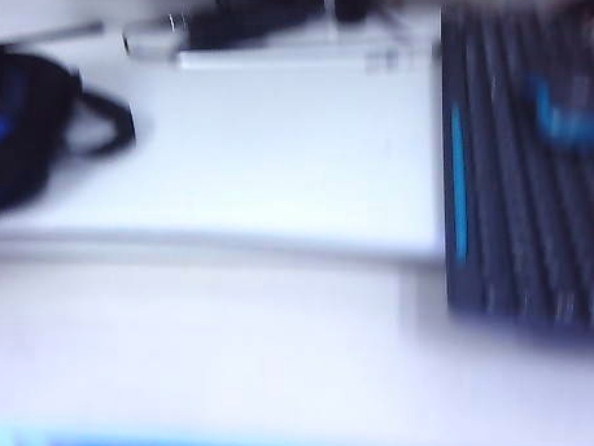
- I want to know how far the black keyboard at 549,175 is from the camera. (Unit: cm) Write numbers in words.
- forty-three centimetres
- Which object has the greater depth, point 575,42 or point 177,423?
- point 575,42
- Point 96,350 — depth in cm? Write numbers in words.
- forty-three centimetres
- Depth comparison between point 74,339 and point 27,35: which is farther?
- point 27,35
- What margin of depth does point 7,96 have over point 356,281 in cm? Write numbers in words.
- twelve centimetres
